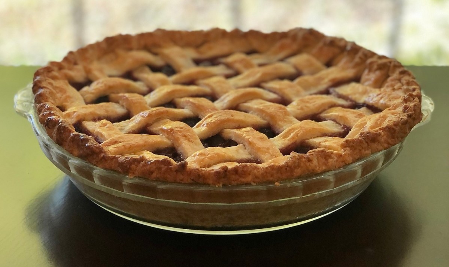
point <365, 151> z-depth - 449 millimeters
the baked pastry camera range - 551 millimeters
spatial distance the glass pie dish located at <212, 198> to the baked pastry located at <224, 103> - 146 millimeters
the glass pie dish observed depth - 417 millimeters
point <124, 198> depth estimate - 435 millimeters
